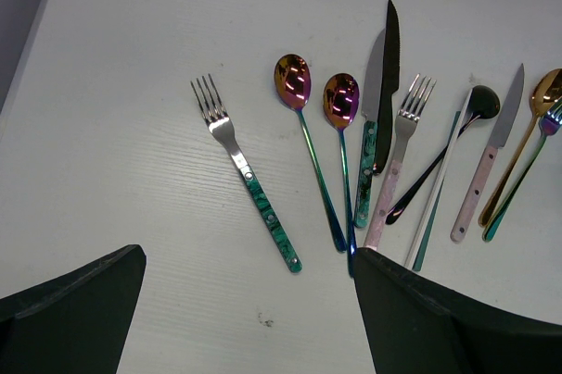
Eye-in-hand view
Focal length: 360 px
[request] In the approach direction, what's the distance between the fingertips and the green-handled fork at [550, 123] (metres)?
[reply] ~0.254 m
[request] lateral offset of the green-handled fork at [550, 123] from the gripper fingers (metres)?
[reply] right by 0.330 m
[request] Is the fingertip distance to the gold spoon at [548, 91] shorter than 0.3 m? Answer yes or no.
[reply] no
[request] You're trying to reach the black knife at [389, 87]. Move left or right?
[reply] right
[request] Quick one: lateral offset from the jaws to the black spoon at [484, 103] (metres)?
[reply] right by 0.248 m
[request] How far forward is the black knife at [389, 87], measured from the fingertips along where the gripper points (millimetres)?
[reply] ~272 mm
